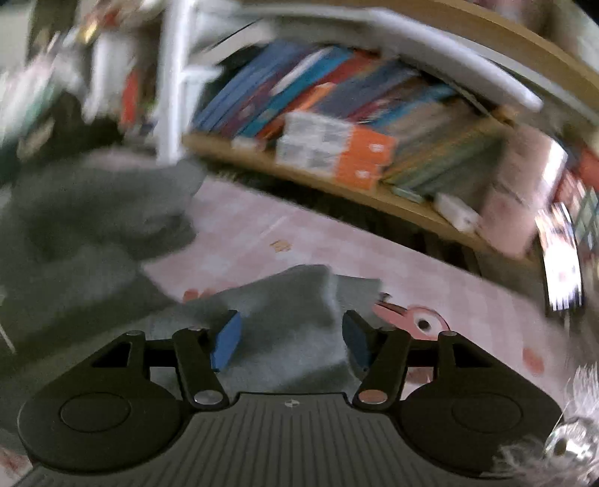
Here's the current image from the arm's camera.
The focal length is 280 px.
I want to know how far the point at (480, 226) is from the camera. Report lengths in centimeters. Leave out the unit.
30.0

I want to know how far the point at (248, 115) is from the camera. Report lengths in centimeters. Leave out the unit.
43.5

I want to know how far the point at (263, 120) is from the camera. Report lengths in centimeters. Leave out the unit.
42.6

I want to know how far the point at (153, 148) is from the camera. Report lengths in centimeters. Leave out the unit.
48.4

